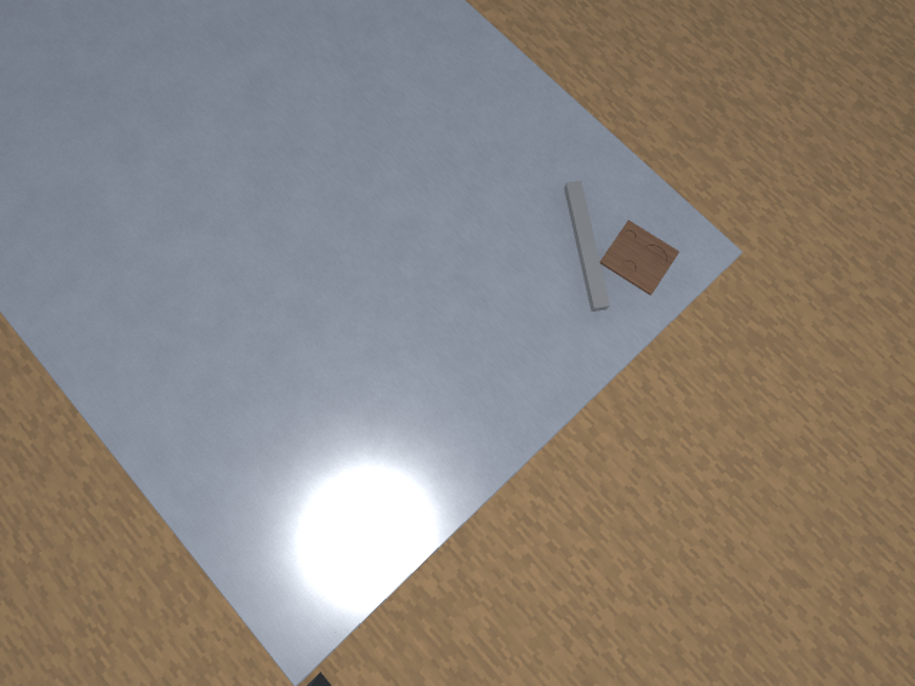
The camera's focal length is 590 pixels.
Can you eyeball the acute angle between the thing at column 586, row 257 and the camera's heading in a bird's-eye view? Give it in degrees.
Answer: 11
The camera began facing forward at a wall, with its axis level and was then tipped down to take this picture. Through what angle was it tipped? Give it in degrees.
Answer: 77
